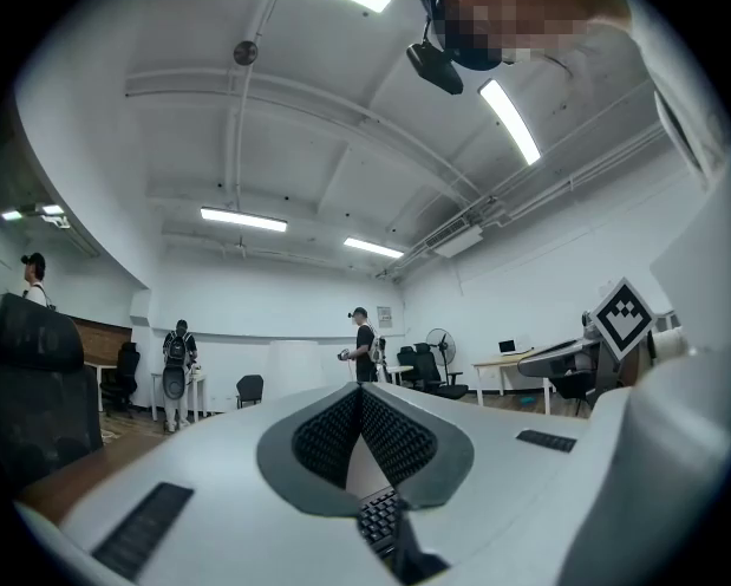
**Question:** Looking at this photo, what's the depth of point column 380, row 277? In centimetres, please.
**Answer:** 494.1 cm

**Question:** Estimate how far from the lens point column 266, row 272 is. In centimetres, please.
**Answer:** 356.2 cm

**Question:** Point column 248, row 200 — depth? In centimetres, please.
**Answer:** 235.7 cm

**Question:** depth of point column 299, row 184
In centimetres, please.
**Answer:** 244.1 cm

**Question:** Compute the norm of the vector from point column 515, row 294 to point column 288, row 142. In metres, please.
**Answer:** 4.324 m

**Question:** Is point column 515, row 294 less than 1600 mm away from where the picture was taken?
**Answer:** No

